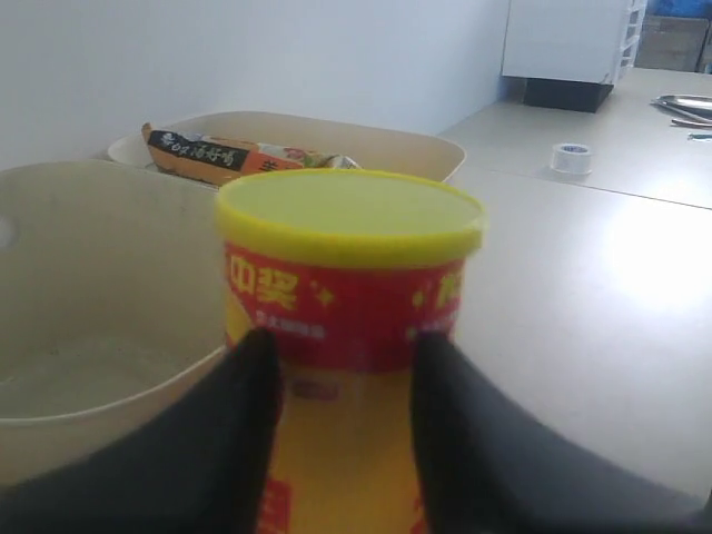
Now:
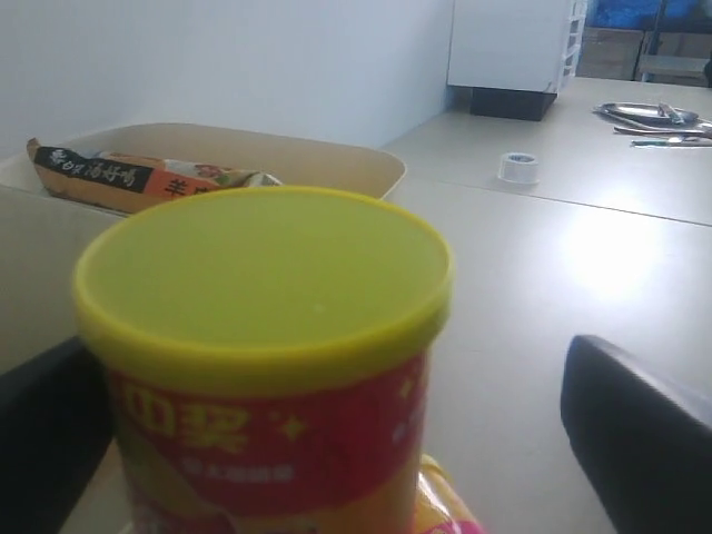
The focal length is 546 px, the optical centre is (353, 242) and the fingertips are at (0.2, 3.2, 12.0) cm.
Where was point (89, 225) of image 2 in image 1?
[196, 197]
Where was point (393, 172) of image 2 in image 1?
[453, 159]
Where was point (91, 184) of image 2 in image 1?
[196, 163]
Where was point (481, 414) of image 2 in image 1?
[527, 379]
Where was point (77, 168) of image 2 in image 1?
[183, 149]
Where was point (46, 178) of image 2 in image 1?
[157, 157]
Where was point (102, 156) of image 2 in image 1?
[205, 139]
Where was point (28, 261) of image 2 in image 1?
[140, 228]
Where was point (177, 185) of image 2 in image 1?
[269, 165]
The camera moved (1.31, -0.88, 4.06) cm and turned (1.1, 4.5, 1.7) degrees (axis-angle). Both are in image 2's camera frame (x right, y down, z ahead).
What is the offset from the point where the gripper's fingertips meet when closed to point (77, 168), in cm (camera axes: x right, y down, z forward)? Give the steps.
In image 1: (183, 149)
Lens distortion: small
Without the rotation = (183, 149) rotated by (-1.1, -4.5, -1.7) degrees = (133, 163)
Parallax in x = 133 - 77 = 56 px
Pixels from centre = 133 - 353 = -220 px
Depth = (focal length * move right - pixels from centre * move ahead) / parallax = (546 * 1.31 - (-220) * 4.06) / 56 = (715.26 - (-893.2)) / 56 = 1608.46 / 56 = 28.7 cm
Right of the camera ~ -14.3 cm
Down from the camera ~ -3.8 cm
Offset = (right, down, depth) - fingertips = (-14.3, -3.8, 28.7) - (0.2, 3.2, 12.0) = (-14.5, -7.0, 16.7) cm
Between the fingers? no
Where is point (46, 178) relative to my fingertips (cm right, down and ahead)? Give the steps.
In image 1: (157, 157)
Lens distortion: small
Without the rotation = (157, 157) rotated by (-1.1, -4.5, -1.7) degrees = (105, 172)
Parallax in x = 105 - 46 = 59 px
Pixels from centre = 105 - 353 = -248 px
Depth = (focal length * move right - pixels from centre * move ahead) / parallax = (546 * 1.31 - (-248) * 4.06) / 59 = (715.26 - (-1006.88)) / 59 = 1722.14 / 59 = 29.2 cm
Right of the camera ~ -16.2 cm
Down from the camera ~ -3.4 cm
Offset = (right, down, depth) - fingertips = (-16.2, -3.4, 29.2) - (0.2, 3.2, 12.0) = (-16.4, -6.6, 17.2) cm
Between the fingers? no
